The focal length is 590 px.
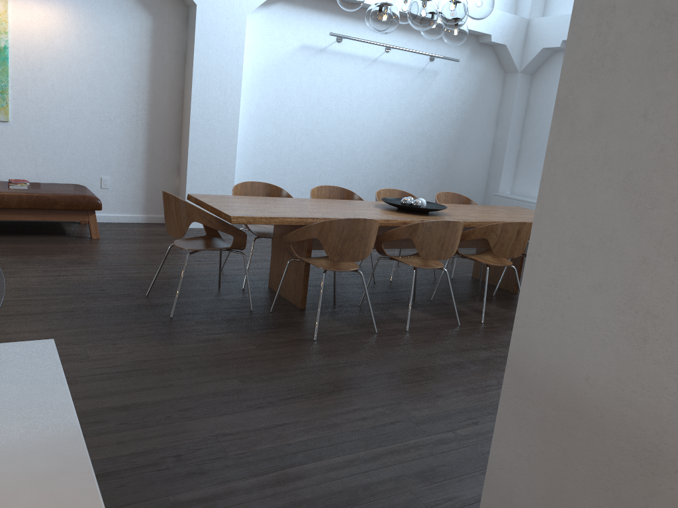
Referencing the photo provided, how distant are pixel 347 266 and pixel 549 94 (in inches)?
254

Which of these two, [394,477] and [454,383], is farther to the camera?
[454,383]

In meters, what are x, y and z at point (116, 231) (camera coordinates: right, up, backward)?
(-2.45, 0.24, -6.46)

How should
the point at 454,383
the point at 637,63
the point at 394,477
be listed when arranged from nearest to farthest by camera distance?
the point at 637,63
the point at 394,477
the point at 454,383

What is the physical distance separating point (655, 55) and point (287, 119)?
6613mm

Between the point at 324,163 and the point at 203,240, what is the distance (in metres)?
4.03

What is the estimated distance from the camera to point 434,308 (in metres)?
4.96

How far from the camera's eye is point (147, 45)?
6668 mm

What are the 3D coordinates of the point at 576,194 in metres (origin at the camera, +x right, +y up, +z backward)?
(0.66, 0.17, -1.64)

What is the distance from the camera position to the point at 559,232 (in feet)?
5.54

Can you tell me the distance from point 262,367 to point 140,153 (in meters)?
4.39

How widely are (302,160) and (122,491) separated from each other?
623 centimetres

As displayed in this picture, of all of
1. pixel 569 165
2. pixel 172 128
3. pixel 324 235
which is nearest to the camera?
pixel 569 165

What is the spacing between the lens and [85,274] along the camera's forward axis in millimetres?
4775

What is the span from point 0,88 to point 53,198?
139 centimetres

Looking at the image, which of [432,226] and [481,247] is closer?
[432,226]

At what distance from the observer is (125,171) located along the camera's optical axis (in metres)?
6.88

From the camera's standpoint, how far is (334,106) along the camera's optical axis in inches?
318

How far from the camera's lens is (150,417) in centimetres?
272

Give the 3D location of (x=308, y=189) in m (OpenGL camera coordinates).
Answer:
(-0.43, 0.90, -8.17)

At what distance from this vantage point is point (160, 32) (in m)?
6.70

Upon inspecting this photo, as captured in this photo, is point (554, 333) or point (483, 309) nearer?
point (554, 333)

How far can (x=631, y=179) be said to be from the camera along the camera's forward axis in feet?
4.92
